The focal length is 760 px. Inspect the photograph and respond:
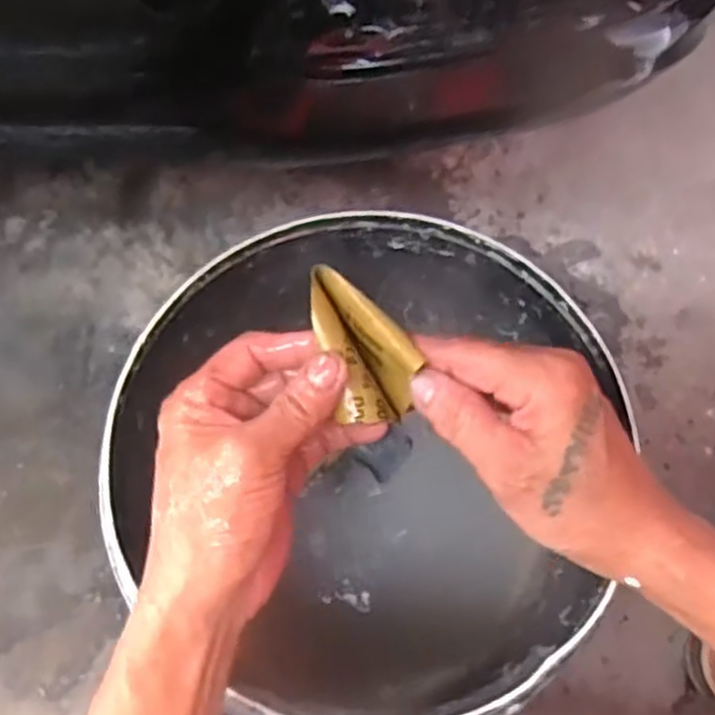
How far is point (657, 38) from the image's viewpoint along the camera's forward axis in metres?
0.483

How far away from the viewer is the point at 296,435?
33.3cm

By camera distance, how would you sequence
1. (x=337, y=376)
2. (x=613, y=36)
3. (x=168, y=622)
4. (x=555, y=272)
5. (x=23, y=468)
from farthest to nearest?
(x=555, y=272) → (x=23, y=468) → (x=613, y=36) → (x=337, y=376) → (x=168, y=622)

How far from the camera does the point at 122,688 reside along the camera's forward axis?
29.8 cm

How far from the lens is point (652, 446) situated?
30.55 inches

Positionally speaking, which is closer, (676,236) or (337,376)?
(337,376)

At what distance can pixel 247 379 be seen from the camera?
1.198 feet

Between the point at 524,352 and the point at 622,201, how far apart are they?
664mm

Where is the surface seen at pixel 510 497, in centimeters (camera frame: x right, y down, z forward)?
(6.6, 6.0, 32.5)

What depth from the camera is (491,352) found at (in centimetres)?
33.2

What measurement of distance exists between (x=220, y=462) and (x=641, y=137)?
78.5 centimetres

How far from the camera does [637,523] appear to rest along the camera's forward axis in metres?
0.309

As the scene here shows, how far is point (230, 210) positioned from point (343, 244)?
40.8cm

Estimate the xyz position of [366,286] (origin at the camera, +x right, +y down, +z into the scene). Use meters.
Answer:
(0.007, -0.052, 0.546)

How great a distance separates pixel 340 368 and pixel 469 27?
0.812 ft

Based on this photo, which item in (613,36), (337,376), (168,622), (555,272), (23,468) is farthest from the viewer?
(555,272)

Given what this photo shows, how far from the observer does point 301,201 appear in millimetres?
898

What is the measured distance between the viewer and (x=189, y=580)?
31.2cm

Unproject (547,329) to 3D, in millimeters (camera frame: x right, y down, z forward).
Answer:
(124, -19, 495)

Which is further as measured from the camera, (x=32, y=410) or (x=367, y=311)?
(x=32, y=410)

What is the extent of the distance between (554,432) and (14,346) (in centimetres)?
67.9

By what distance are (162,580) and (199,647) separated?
0.103 ft
